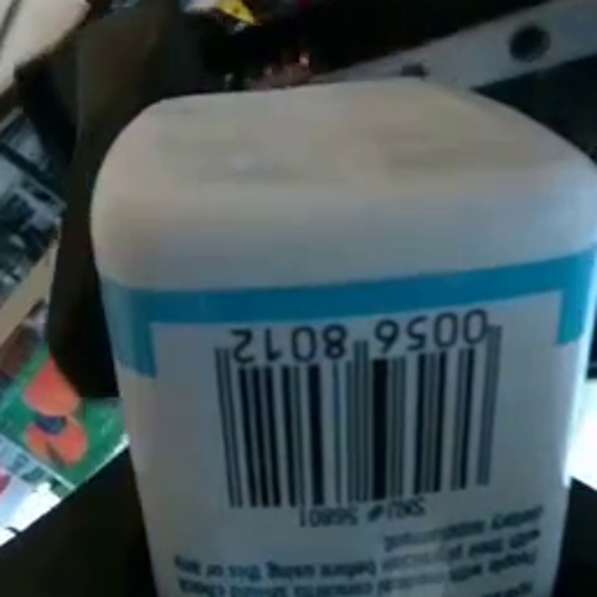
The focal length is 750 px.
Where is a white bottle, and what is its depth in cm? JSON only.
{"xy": [351, 228], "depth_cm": 5.3}
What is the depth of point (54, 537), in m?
0.069
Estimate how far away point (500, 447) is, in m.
0.061
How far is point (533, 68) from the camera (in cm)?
13.1
